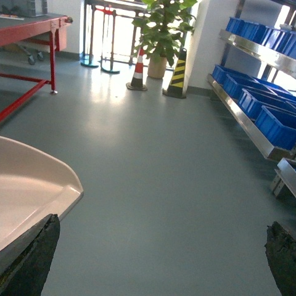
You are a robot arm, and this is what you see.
<question>left or right of the gripper, the tray at (6, 192)?</question>
<answer>Left</answer>
